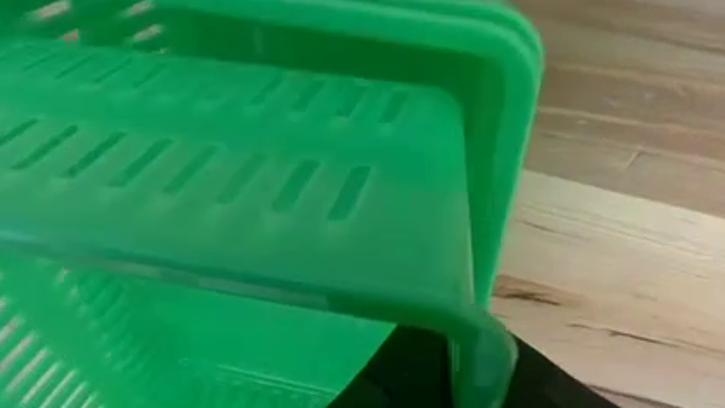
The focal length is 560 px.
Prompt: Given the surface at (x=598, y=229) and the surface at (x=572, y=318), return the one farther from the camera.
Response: the surface at (x=572, y=318)

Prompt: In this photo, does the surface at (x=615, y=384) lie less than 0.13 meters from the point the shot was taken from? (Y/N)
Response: N

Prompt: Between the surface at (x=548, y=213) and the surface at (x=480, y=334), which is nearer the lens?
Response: the surface at (x=480, y=334)

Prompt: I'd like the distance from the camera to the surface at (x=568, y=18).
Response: around 0.135 meters

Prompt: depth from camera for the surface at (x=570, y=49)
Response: around 0.139 meters

